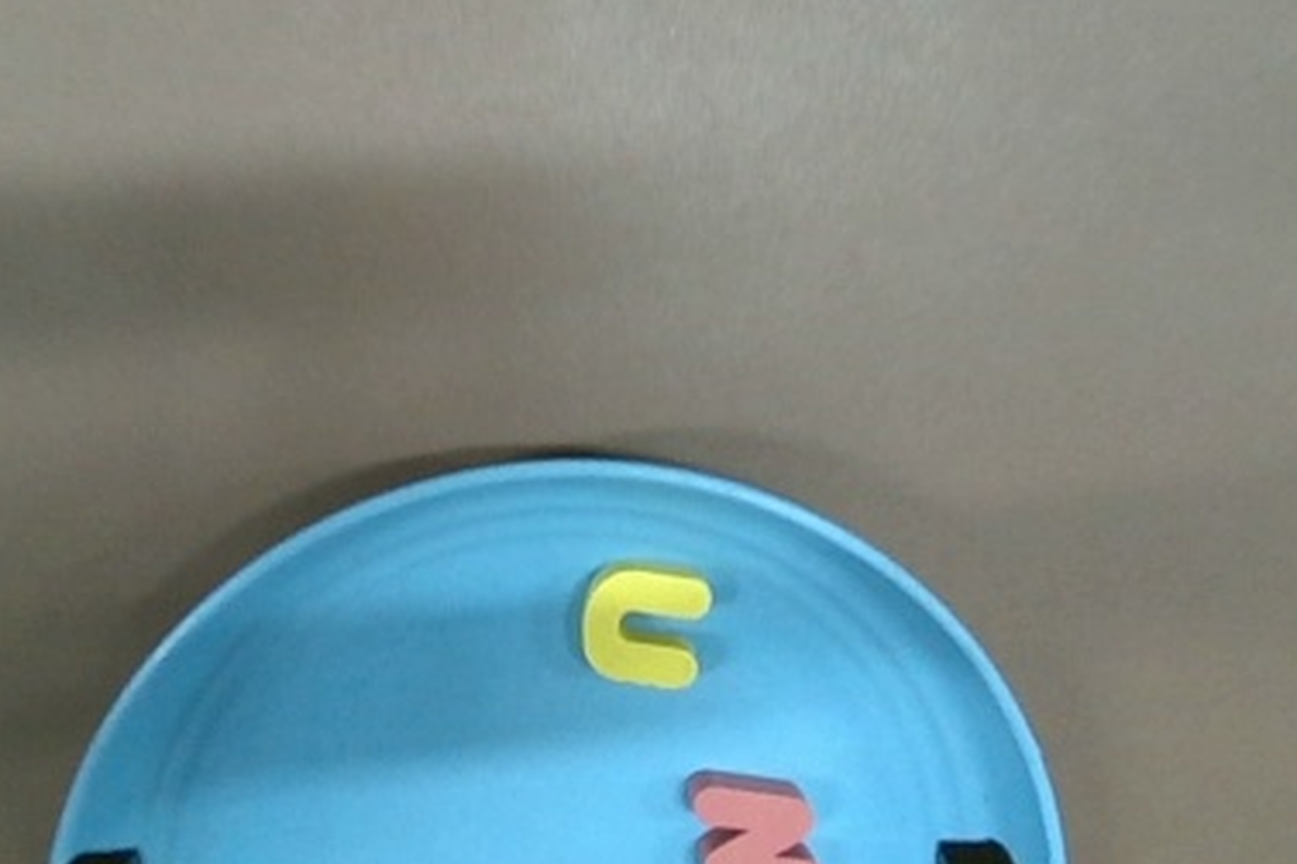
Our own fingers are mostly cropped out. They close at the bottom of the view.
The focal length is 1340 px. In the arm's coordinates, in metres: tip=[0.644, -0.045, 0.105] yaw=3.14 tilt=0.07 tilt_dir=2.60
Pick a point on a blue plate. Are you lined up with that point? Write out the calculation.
Blue plate: pixel (376, 752)
Where the gripper would land: (541, 600)
Gap right in the picture: about -0.034 m
Gap up in the picture: about -0.031 m
Picture right, in the arm's axes = (cos(yaw), sin(yaw)) = (cos(3.14), sin(3.14)) = (-1.000, 0.002)
Picture up, in the arm's axes = (-sin(yaw), cos(yaw)) = (-0.002, -1.000)
Move = gap right * picture right + gap up * picture up = -0.034 * (-1.000, 0.002) + (-0.031) * (-0.002, -1.000) = (0.034, 0.031) m
New position = tip + move = (0.644, -0.045) + (0.034, 0.031) = (0.678, -0.014) m
Distance to move = sqrt(0.034^2 + 0.031^2) = 0.046 m
Lined up (within 0.02 m)? 0.046 >= 0.02, so no
